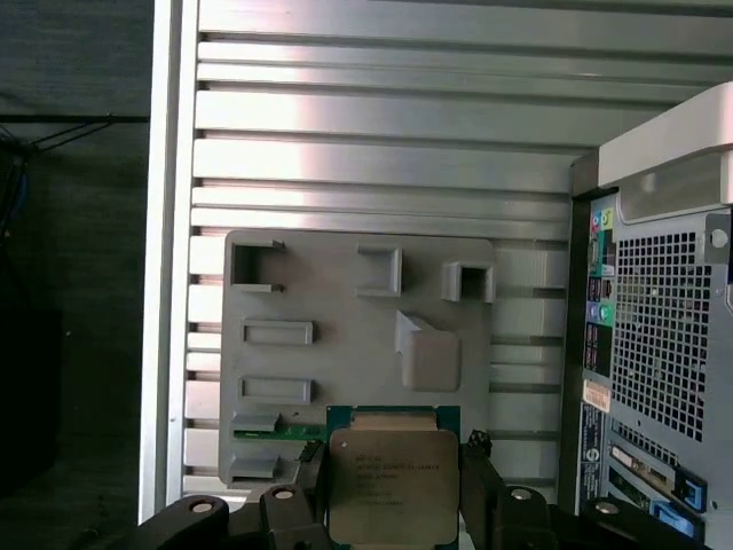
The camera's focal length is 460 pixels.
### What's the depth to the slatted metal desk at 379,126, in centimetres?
36.9 cm

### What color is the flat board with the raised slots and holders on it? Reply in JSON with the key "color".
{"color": "gray"}

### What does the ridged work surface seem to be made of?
Metal, probably aluminum

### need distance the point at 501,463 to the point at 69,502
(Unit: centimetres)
130.0 cm

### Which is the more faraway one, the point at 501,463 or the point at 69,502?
The point at 69,502

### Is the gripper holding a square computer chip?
Yes, a square processor chip is held between the gripper's fingers.

